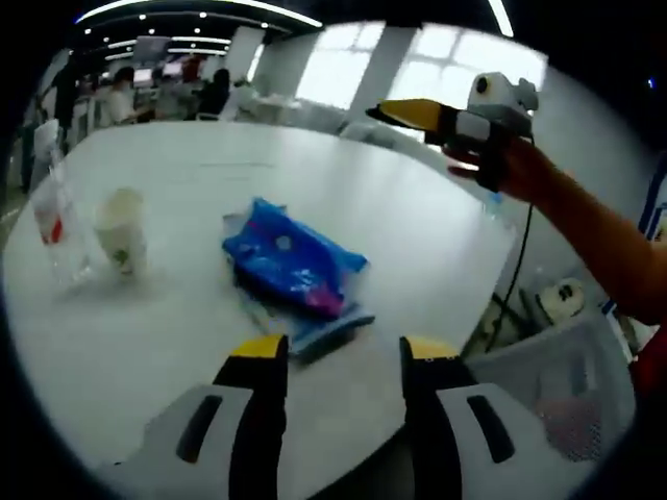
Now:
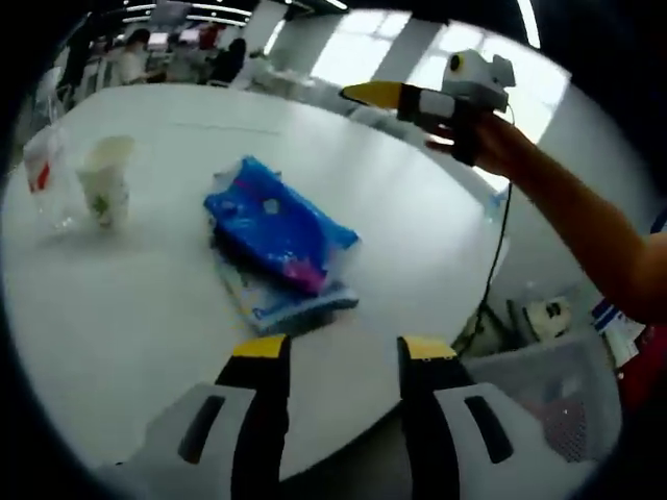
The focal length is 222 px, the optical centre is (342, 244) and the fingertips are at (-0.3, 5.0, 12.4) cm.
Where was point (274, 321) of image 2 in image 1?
[304, 345]
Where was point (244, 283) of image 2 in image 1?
[270, 315]
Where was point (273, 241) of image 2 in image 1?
[291, 274]
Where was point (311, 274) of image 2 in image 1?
[329, 300]
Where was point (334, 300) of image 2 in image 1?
[354, 319]
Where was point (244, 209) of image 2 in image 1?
[260, 249]
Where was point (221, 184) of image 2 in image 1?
[233, 226]
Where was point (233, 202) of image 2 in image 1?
[250, 244]
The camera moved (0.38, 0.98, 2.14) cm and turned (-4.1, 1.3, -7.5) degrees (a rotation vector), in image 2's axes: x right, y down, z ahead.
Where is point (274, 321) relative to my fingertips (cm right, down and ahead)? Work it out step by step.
Same point in image 1: (304, 345)
Lens distortion: small
With the camera's turn undone = (304, 345) rotated by (4.1, -1.3, 7.5) degrees = (288, 321)
Parallax in x = 288 - 274 = 14 px
Pixels from centre = 288 - 342 = -54 px
Depth = (focal length * move right - pixels from centre * move ahead) / parallax = (222 * 0.38 - (-54) * 2.14) / 14 = (84.36 - (-115.56)) / 14 = 199.92 / 14 = 14.3 cm
Right of the camera ≈ -4.7 cm
Down from the camera ≈ 5.3 cm
From the fingertips = (right, down, depth) - fingertips = (-4.7, 5.3, 14.3) - (-0.3, 5.0, 12.4) = (-4.4, 0.3, 1.9) cm
Between the fingers? no
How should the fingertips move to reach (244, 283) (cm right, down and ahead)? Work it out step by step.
Same point in image 1: (270, 315)
Lens distortion: too large to triangulate
Depth ≈ 17.3 cm
Right of the camera ≈ -8.3 cm
Down from the camera ≈ 3.3 cm
From the fingertips = (right, down, depth) - fingertips = (-8.3, 3.3, 17.3) - (-0.3, 5.0, 12.4) = (-8.0, -1.7, 4.9) cm
Between the fingers? no
